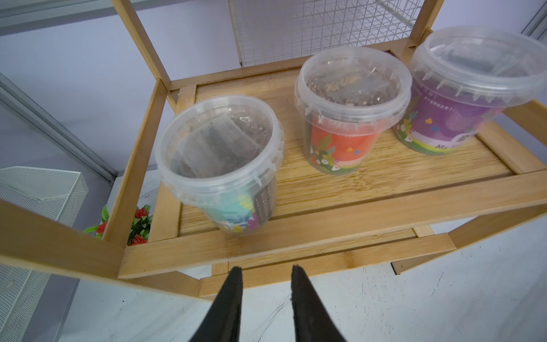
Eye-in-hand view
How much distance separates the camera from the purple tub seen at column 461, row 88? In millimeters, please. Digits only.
113
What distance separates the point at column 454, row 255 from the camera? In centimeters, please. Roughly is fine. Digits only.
39
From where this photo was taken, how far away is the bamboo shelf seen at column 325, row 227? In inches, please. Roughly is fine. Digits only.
5
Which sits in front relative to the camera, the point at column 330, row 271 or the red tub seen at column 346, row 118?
red tub seen at column 346, row 118
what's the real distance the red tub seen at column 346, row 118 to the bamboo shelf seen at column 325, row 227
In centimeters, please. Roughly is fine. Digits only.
7
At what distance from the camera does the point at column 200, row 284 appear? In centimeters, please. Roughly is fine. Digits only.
25
